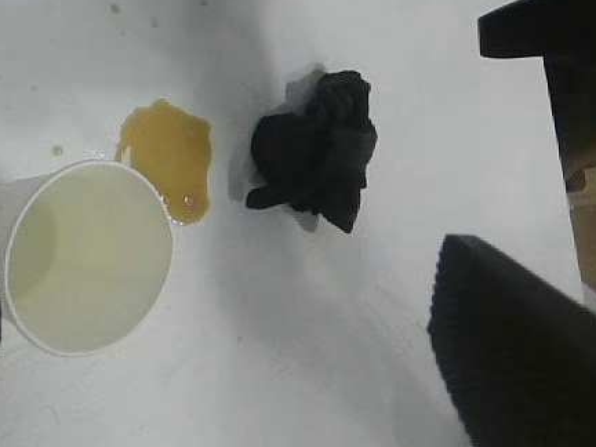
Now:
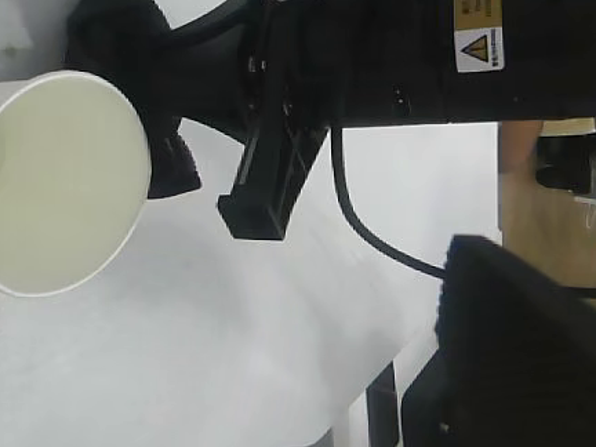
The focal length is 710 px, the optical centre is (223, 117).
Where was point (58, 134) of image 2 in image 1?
[98, 216]
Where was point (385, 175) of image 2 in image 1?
hidden
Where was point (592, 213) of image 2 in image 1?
out of view
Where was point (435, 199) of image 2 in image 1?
hidden
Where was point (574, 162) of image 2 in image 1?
out of view
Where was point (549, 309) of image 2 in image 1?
on the gripper
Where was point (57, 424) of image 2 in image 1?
out of view
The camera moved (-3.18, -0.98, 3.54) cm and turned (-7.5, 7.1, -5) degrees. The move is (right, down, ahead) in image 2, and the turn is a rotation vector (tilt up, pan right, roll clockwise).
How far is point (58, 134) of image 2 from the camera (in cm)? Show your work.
Same point in image 1: (98, 216)
Lens distortion: small
With the camera's turn undone = (98, 216) rotated by (7.5, -7.1, 5) degrees = (2, 109)
Shift in x = 2 − 58 = -56 px
Pixels from centre = 2 − 223 = -221 px
Depth = (focal length × move right − pixels from centre × move ahead) ÷ shift = (710 × (-3.18) − (-221) × 3.54) ÷ (-56) = (-2257.8 − (-782.34)) ÷ (-56) = -1475.46 ÷ (-56) = 26.3 cm
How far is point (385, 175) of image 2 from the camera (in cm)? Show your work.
Same point in image 1: hidden, so can't triangulate
Estimated depth ≈ 55.5 cm
